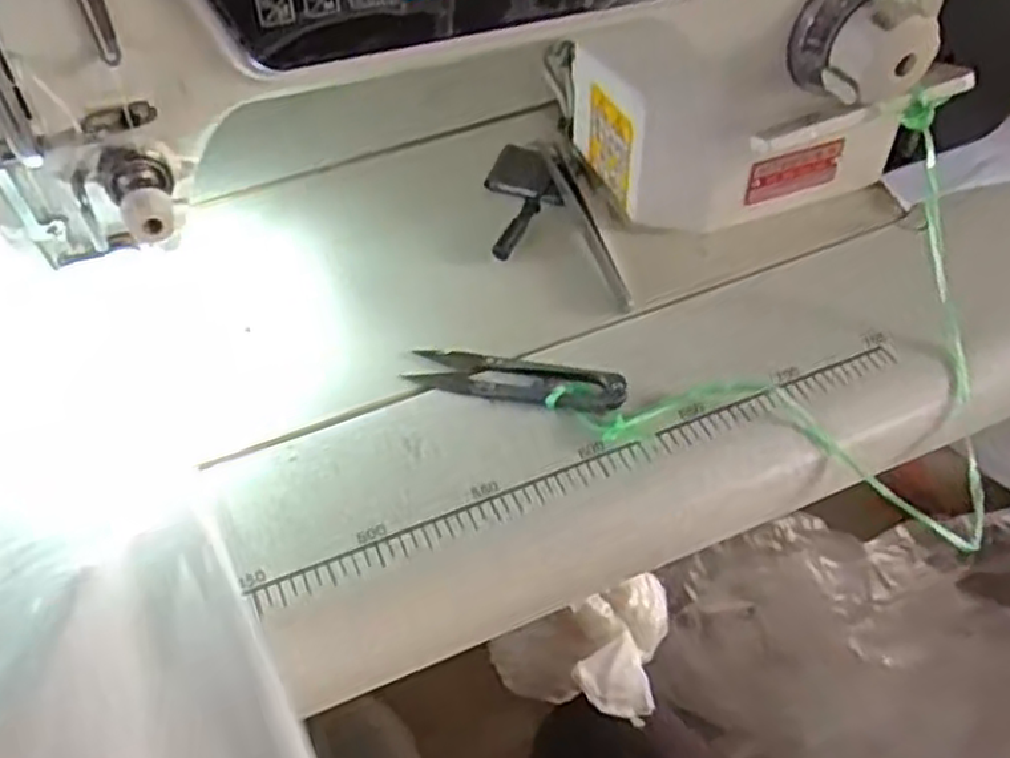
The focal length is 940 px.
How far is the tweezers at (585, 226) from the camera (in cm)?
49.2
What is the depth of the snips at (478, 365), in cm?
42.9
